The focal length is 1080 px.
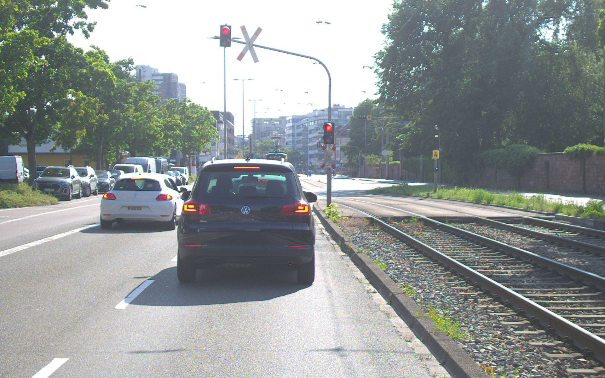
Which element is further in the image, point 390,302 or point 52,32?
point 52,32

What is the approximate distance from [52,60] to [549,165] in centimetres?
2678

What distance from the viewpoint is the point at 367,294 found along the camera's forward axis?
44.2 feet

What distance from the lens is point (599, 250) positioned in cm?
1982

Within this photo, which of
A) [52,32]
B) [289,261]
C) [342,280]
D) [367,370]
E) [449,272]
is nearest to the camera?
[367,370]

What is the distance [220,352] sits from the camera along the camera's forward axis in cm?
892

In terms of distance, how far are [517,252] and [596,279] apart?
16.0ft

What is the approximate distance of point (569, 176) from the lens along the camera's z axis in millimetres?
54222

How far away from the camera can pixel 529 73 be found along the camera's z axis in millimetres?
73960

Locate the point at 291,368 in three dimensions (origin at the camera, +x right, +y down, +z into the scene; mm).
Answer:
(-64, 1398, 8284)

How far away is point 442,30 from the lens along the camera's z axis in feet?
258

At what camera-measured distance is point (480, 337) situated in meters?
9.96

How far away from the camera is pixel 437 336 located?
9.54 metres

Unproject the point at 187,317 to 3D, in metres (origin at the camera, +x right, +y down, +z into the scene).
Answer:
(-1.14, 1.33, 10.84)

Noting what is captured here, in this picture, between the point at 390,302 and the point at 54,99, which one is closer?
the point at 390,302

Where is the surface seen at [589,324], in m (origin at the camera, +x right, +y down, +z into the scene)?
(3.00, 1.44, 11.21)

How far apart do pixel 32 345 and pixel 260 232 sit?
4834 mm

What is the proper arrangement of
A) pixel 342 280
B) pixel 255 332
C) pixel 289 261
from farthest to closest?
pixel 342 280 > pixel 289 261 > pixel 255 332

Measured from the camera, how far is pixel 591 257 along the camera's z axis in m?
18.9

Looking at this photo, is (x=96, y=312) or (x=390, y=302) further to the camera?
(x=390, y=302)

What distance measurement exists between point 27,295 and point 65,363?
422 centimetres

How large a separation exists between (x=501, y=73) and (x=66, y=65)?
30.1m

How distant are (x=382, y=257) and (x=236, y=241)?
201 inches
